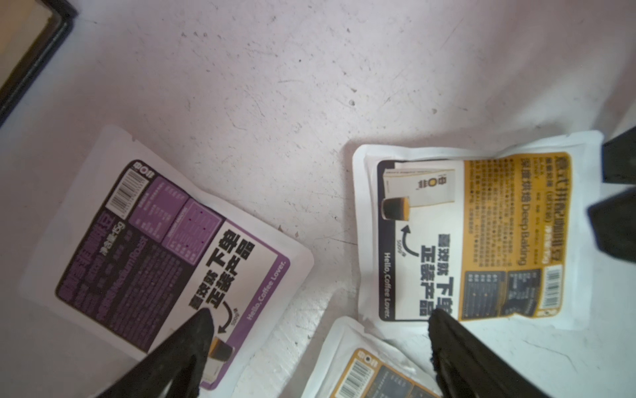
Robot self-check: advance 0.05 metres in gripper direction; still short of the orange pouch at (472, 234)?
No.
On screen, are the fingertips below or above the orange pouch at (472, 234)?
Below.
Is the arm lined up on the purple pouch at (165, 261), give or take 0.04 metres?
No.
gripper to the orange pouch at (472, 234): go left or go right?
Right.
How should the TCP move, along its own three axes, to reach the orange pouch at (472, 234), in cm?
Right 7.5 centimetres / up 2.3 centimetres / forward 2.7 centimetres.
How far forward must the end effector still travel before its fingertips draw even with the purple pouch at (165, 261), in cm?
About 2.4 centimetres.
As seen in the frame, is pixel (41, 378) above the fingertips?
No.
